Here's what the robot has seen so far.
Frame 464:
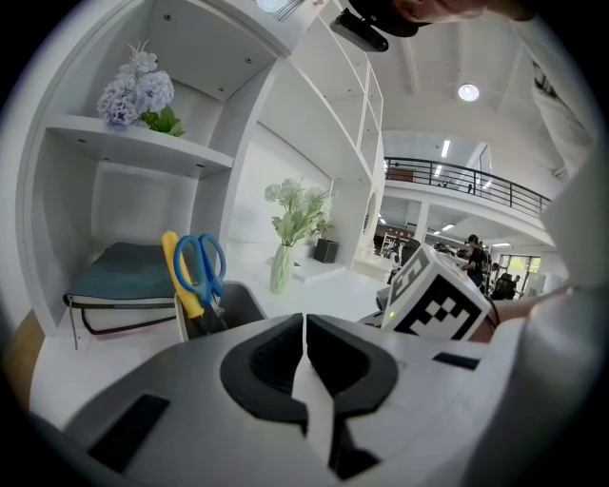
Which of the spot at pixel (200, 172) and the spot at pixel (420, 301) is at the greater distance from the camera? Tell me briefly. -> The spot at pixel (200, 172) lies farther out.
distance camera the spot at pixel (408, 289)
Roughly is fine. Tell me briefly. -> I'd estimate 0.09 metres.
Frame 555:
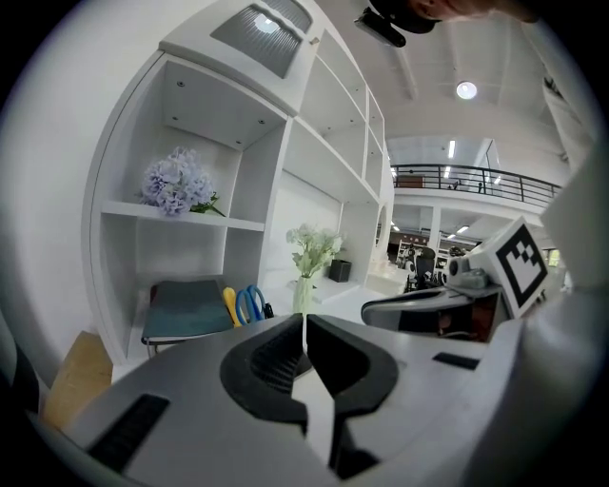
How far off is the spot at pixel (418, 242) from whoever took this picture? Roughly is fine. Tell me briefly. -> Roughly 4.11 metres.
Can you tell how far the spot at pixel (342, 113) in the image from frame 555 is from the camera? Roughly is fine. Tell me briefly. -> It's about 0.51 metres away.
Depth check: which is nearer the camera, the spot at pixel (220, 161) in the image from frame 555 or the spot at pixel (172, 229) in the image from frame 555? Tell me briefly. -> That's the spot at pixel (172, 229) in the image from frame 555.
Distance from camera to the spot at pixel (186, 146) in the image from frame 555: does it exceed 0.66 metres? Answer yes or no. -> No
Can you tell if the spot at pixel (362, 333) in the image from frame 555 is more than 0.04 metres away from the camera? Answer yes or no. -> Yes
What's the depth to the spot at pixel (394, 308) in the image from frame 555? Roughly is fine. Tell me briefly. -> It's roughly 0.11 metres from the lens.
